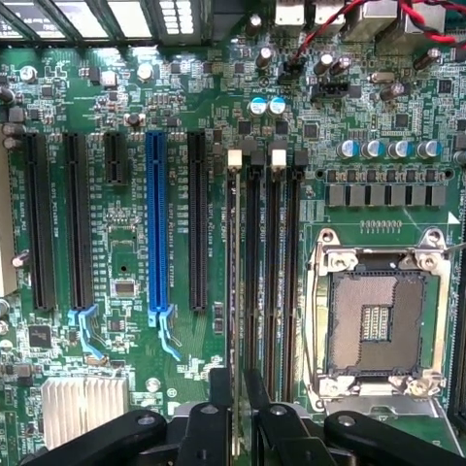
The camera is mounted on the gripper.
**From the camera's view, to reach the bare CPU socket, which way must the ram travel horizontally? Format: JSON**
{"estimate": "right"}

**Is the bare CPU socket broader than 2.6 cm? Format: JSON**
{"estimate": true}

